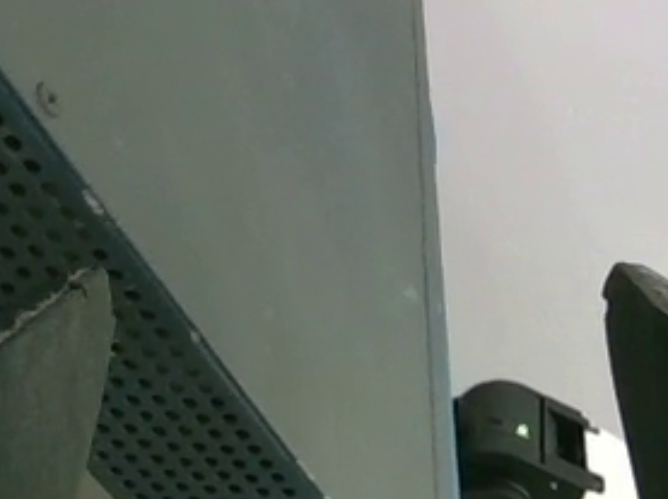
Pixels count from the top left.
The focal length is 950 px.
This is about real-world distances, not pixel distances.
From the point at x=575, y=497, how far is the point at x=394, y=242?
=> The real-world distance between the point at x=575, y=497 and the point at x=394, y=242 is approximately 22.8 centimeters.
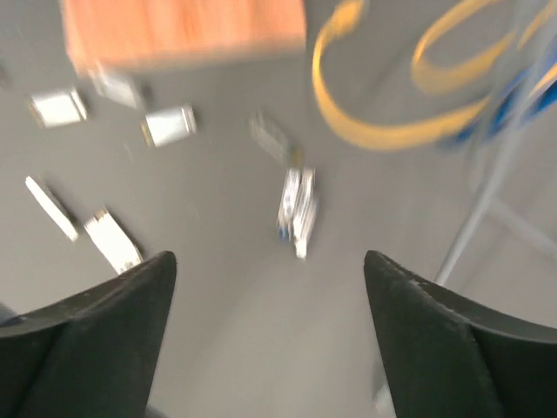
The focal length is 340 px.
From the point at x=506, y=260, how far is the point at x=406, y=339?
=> The real-world distance between the point at x=506, y=260 and the point at x=406, y=339 is approximately 29.2 centimeters.
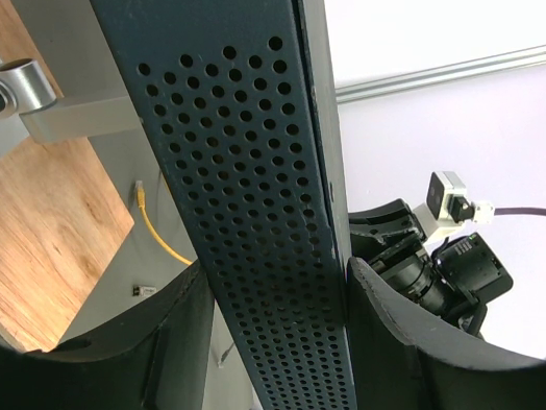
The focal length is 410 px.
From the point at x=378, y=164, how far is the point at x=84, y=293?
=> The real-world distance between the point at x=378, y=164 and the point at x=84, y=293 is approximately 71.9 centimeters.
